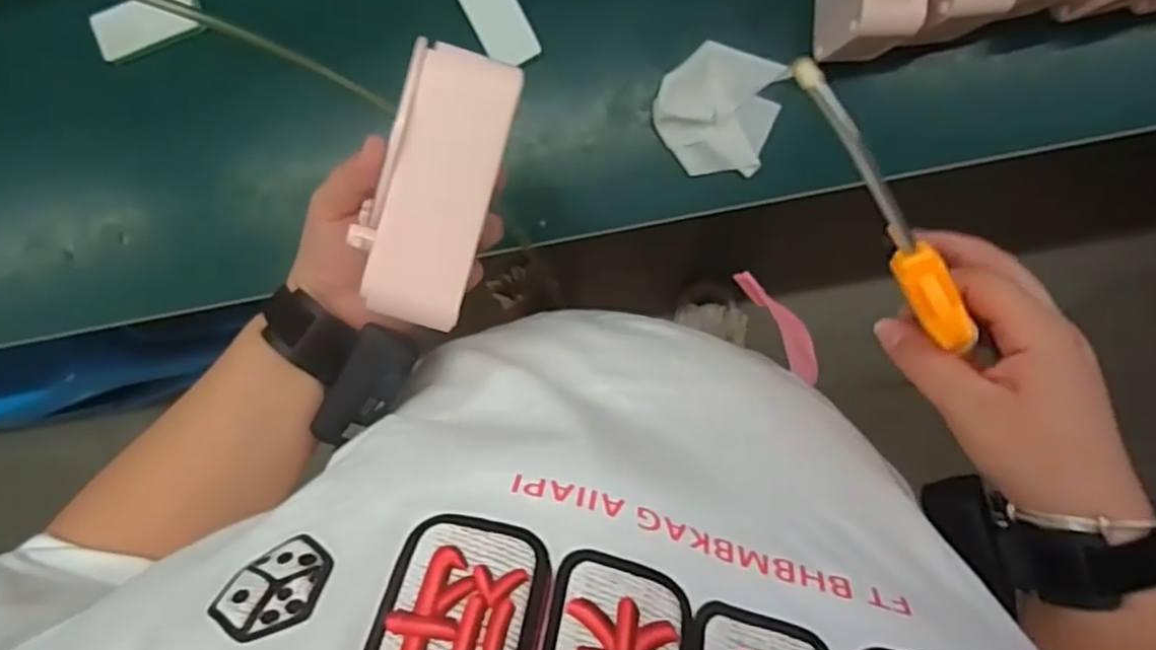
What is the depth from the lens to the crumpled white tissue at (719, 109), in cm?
58.1
